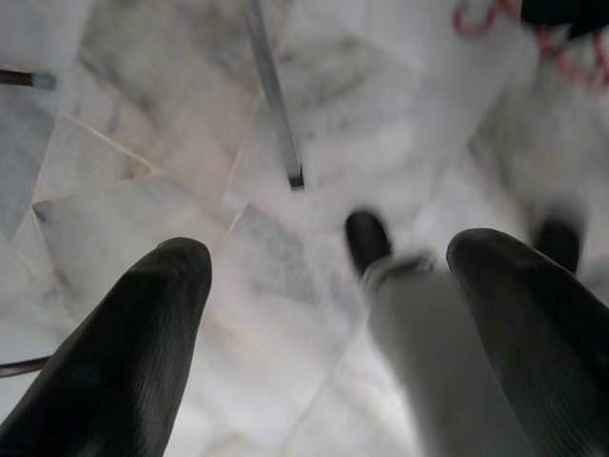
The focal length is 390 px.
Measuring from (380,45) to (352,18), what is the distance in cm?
6.0

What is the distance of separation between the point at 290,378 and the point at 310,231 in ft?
0.826

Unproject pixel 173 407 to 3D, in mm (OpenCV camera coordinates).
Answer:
(-25, 34, 73)

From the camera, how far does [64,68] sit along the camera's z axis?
2.104 ft

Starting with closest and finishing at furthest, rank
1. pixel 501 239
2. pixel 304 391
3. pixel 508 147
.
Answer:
1. pixel 501 239
2. pixel 508 147
3. pixel 304 391

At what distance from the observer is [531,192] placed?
60.4 cm

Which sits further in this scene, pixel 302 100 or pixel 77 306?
pixel 77 306

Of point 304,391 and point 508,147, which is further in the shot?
point 304,391

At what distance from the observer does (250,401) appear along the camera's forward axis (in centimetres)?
66.2

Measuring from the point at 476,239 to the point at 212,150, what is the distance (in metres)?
0.586

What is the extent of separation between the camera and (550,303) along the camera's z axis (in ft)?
0.217

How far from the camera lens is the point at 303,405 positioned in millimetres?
656

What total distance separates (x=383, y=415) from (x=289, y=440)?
16.7 cm

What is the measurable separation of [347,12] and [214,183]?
0.344 metres

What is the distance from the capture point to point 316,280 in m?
0.635

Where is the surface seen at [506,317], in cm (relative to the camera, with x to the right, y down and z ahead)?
(3.9, 1.7, 7.5)

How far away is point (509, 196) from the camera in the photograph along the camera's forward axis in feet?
1.992

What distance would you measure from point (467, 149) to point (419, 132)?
80 mm

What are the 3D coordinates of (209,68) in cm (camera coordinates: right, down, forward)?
(-15.7, -26.4, 62.0)

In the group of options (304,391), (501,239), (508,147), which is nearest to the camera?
(501,239)

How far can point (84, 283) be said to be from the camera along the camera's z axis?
2.206ft

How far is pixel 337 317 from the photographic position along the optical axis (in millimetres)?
638
